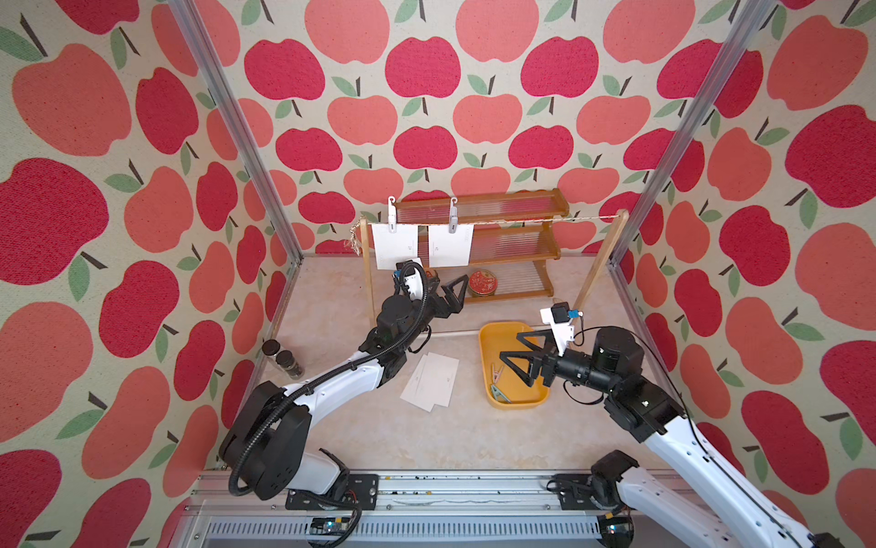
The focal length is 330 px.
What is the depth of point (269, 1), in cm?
72.1
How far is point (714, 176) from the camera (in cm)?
84.8
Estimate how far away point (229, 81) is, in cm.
82.2
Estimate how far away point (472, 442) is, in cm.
82.6
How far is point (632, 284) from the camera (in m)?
1.18
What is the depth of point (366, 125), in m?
0.92
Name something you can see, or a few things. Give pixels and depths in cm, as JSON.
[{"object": "teal clothespin", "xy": [496, 392], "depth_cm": 88.7}, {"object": "aluminium base rail", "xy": [412, 503], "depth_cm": 74.2}]
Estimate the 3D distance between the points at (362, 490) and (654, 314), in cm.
97.7
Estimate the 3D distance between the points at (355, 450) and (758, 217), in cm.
104.4
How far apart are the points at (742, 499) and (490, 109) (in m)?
0.92
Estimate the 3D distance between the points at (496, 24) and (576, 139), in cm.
36.9
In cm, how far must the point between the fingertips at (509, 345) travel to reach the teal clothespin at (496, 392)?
26.0
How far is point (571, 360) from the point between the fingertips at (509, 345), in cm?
12.6
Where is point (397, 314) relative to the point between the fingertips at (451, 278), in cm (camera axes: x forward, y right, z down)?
-17.6, -10.7, 7.0
